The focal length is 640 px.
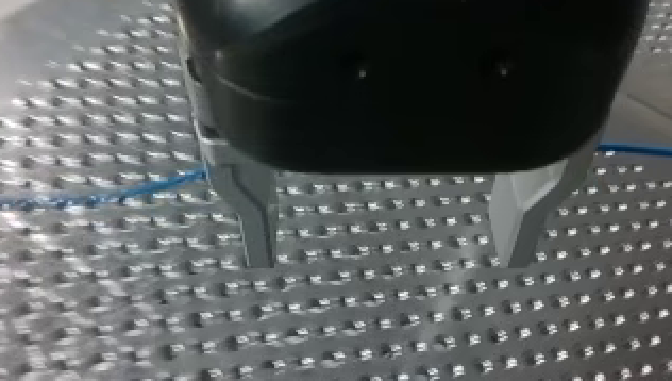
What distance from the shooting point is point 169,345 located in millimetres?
282

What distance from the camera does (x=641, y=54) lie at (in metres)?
0.49

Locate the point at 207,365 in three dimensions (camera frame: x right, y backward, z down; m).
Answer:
(-0.056, -0.280, 0.076)

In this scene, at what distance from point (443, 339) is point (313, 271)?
72 mm

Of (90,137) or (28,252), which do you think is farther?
(90,137)

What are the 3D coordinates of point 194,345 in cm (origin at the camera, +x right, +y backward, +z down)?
(-6.3, -28.4, 6.9)

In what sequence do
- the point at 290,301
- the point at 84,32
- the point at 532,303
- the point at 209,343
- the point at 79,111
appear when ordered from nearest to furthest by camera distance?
the point at 209,343 < the point at 290,301 < the point at 532,303 < the point at 79,111 < the point at 84,32

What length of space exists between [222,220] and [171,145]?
0.06m

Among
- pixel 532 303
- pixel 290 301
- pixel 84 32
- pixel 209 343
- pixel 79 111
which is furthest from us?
pixel 84 32

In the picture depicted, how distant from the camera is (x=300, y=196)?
34.7 centimetres

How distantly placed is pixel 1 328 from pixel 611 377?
282mm

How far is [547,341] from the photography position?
0.32 meters

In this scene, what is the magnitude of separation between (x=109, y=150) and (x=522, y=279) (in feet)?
0.75

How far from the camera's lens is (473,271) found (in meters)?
0.34

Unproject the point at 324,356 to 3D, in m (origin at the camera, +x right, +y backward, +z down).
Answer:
(-0.005, -0.291, 0.076)

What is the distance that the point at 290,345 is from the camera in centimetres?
29.2

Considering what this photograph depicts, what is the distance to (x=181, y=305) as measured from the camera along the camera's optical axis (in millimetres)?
295

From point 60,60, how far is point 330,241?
189mm

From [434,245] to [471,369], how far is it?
0.232 feet

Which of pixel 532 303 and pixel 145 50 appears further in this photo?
pixel 145 50

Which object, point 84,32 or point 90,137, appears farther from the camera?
point 84,32

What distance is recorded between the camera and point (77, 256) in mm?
301

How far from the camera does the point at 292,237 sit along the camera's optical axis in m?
0.33
